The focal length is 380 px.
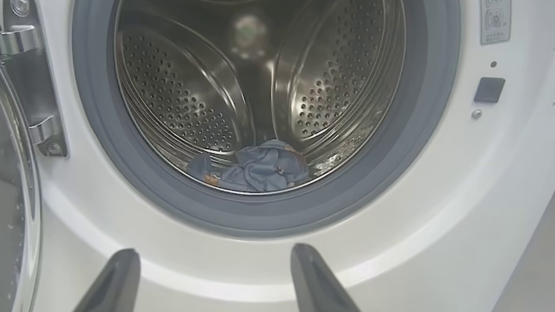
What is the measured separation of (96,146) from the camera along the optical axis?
0.361 metres

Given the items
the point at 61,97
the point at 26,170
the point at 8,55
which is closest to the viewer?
the point at 26,170

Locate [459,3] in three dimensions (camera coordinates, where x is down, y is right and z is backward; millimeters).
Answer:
(-124, 149, -356)

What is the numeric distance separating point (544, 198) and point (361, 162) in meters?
0.185

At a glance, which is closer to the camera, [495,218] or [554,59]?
[554,59]

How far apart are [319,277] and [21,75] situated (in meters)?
0.333

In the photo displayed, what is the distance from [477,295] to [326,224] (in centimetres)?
20.9

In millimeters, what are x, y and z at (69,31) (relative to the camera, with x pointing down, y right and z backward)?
(-106, -176, -321)

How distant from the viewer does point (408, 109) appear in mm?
391

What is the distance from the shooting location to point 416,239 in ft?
1.408

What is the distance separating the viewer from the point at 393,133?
15.86 inches

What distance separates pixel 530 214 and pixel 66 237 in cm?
48.5

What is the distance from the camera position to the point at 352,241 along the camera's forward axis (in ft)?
1.428

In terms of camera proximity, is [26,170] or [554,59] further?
[554,59]

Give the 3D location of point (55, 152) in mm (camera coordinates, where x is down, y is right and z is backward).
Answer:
(-5, -214, -352)

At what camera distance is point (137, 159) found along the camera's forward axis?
1.217 ft

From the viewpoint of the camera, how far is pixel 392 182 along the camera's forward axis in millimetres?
413

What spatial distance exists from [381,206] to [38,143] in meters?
0.354

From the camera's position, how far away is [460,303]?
46.5 cm

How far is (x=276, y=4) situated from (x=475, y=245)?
466 millimetres

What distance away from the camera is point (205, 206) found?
1.329ft

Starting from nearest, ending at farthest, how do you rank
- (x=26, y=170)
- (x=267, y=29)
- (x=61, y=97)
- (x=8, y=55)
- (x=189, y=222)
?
(x=26, y=170)
(x=8, y=55)
(x=61, y=97)
(x=189, y=222)
(x=267, y=29)

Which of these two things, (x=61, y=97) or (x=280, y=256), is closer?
(x=61, y=97)
